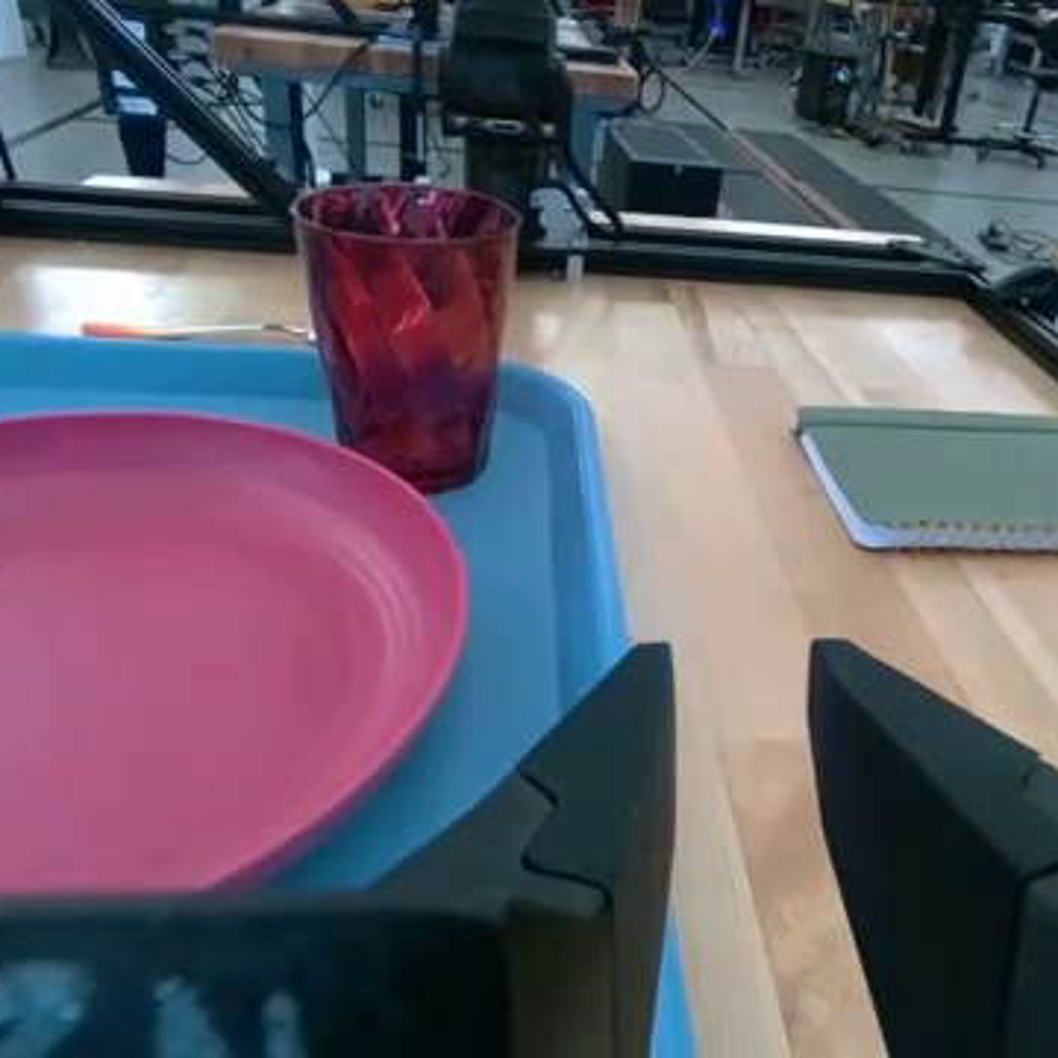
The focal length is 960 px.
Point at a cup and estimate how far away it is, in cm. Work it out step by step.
Location: (409, 245)
Endpoints: (315, 337), (501, 337)
Apparent size = 501 - 315 = 186 px
True size ≈ 7.3 cm
Distance = focal length * true size / apparent size = 960 * 7.3 / 186 = 37.7 cm
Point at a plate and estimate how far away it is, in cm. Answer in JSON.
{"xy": [95, 621], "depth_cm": 31.0}
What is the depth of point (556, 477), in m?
0.424
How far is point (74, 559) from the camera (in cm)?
33.6
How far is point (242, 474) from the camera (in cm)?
37.0
